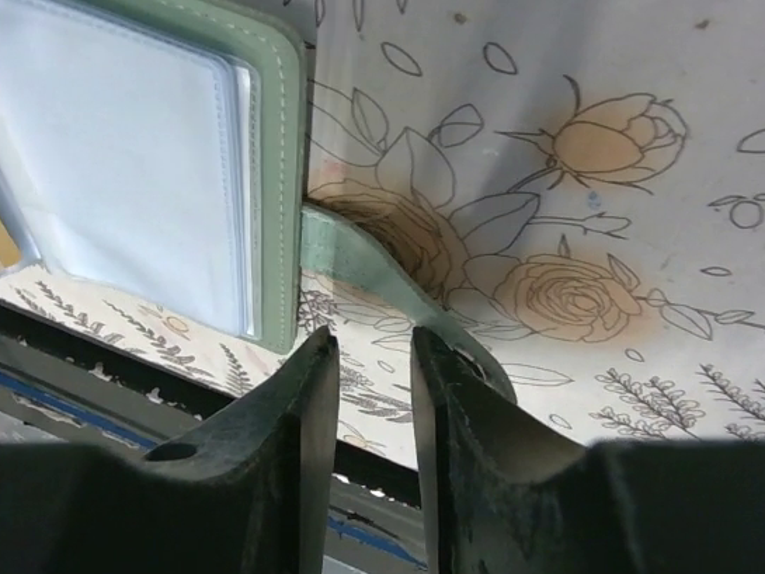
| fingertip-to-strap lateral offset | 0.6cm to the left |
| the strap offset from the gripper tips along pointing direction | 0.6cm |
